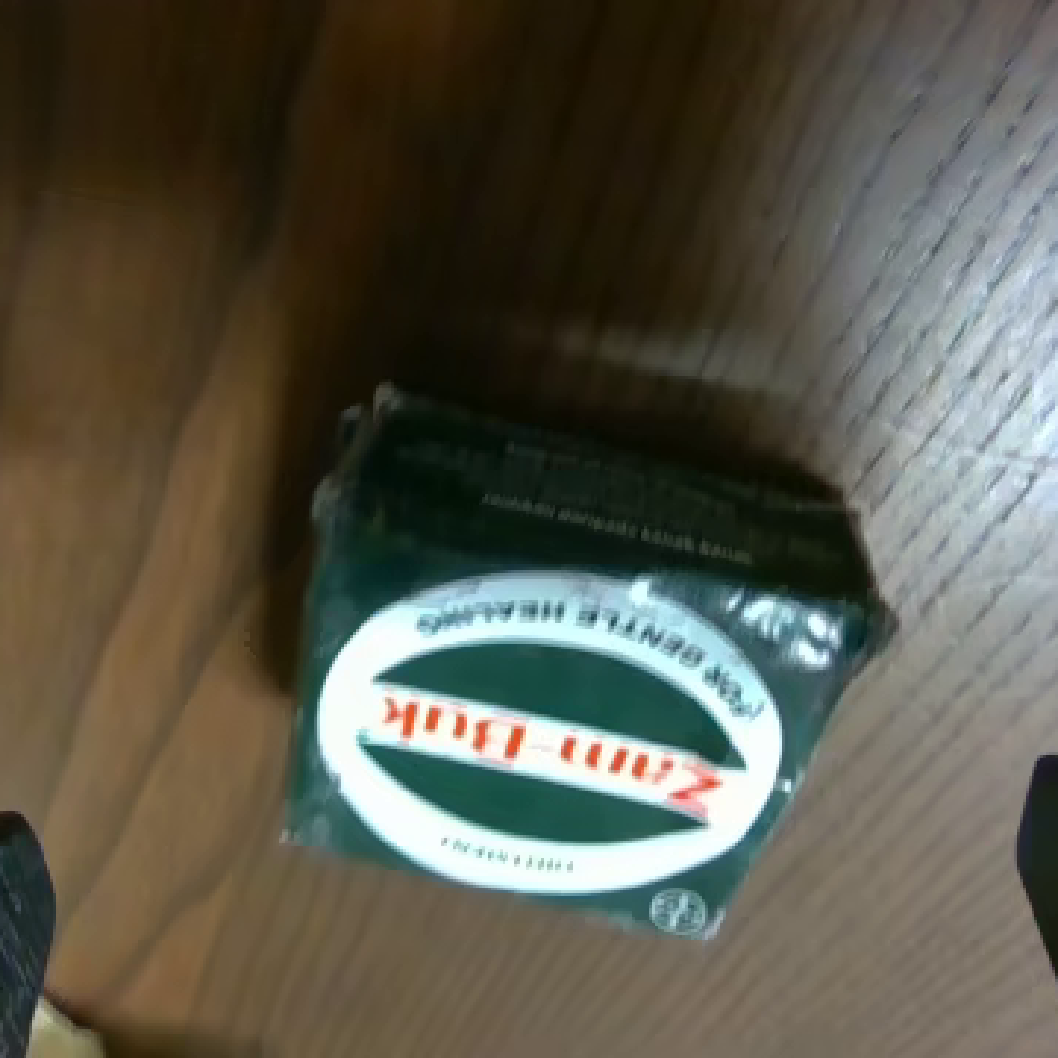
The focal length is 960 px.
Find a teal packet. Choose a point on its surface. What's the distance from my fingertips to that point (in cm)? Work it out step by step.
Where the fingertips would meet: at (503, 875), depth ≈ 9.5 cm
Teal packet: at (595, 612), depth ≈ 10.4 cm
Forward = object depth - fingertip depth = 10.4 - 9.5 = 0.9 cm
Right of the fingertips ≈ 1.0 cm
Down from the fingertips ≈ -2.5 cm
Straight-line distance = sqrt(forward^2 + right^2 + down^2) = sqrt(0.9^2 + 1.0^2 + (-2.5)^2) = 2.8 cm
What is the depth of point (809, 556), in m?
0.107
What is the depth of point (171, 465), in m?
0.129
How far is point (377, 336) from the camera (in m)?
0.116
